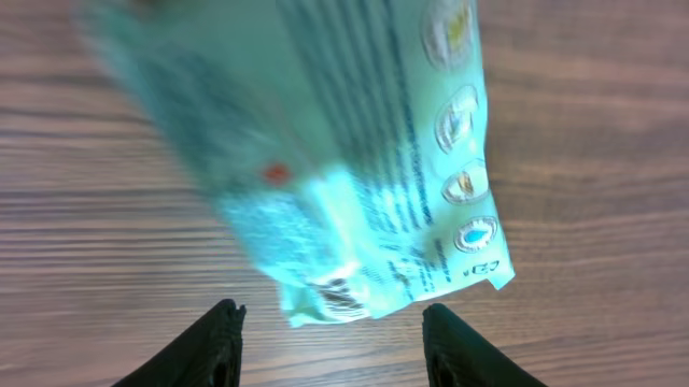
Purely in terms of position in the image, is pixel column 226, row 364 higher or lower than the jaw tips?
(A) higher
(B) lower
B
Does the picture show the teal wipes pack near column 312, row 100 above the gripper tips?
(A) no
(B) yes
B
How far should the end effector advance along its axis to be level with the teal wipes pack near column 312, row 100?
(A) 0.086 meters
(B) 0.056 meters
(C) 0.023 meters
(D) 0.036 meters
C
